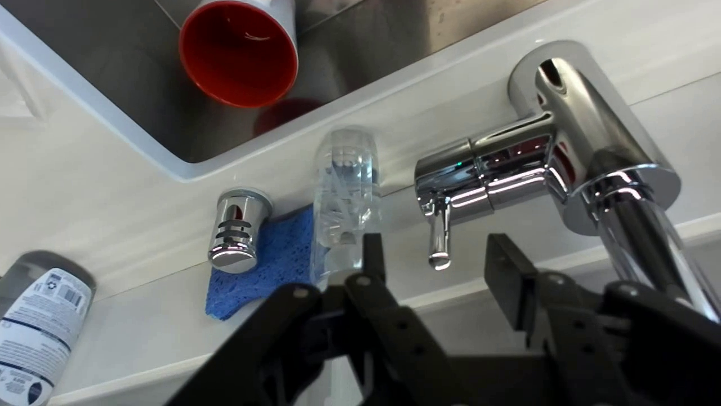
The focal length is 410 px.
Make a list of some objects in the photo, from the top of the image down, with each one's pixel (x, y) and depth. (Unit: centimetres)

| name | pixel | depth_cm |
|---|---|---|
| stainless steel sink | [127, 49] | 33.1 |
| red and white cup | [241, 53] | 36.6 |
| chrome faucet | [577, 141] | 20.8 |
| clear plastic bottle | [347, 202] | 27.2 |
| blue sponge | [284, 247] | 33.0 |
| clear plastic bottle | [46, 298] | 36.8 |

